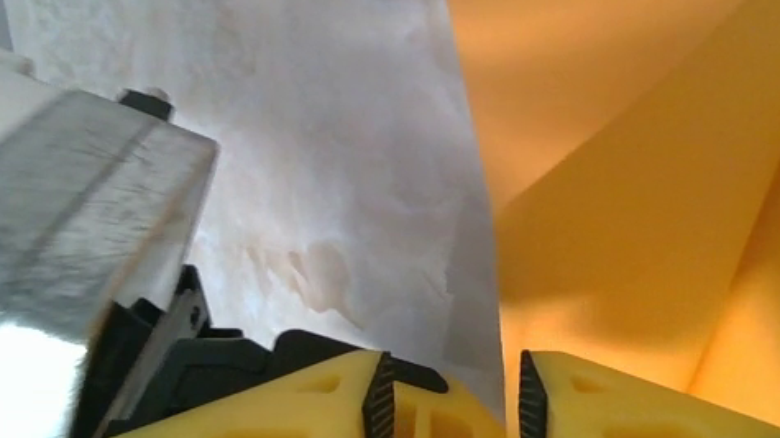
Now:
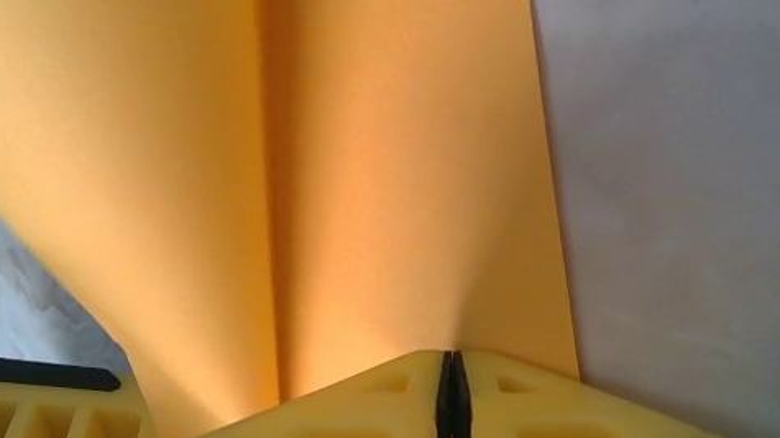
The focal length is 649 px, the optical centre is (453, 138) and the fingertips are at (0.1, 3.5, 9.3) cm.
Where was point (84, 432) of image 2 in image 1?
[429, 433]
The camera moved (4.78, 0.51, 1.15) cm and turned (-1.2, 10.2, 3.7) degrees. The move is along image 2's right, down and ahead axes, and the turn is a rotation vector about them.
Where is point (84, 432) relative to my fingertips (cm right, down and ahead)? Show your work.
In image 1: (429, 433)
Lens distortion: small
With the camera's turn undone = (429, 433) rotated by (1.2, -10.2, -3.7) degrees = (331, 427)
Parallax in x = 331 - 84 = 247 px
Pixels from centre = 331 - 453 = -122 px
Depth = (focal length · move right - pixels from centre · move ahead) / parallax = (649 · 4.78 - (-122) · 1.15) / 247 = (3102.22 - (-140.3)) / 247 = 3242.52 / 247 = 13.1 cm
Right of the camera ≈ -7.6 cm
Down from the camera ≈ 6.0 cm
Offset = (right, down, depth) - fingertips = (-7.6, 6.0, 13.1) - (0.1, 3.5, 9.3) = (-7.7, 2.5, 3.8) cm
Between the fingers? no
